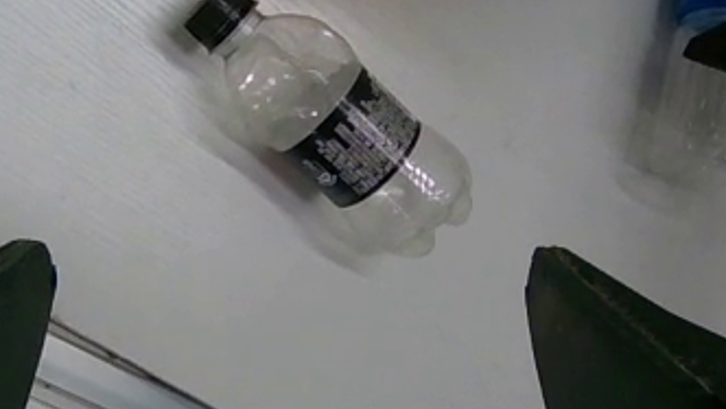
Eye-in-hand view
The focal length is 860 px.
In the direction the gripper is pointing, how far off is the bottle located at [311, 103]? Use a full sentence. The bottle located at [311, 103] lies ahead of the gripper tips, along the gripper axis, by 174 millimeters.
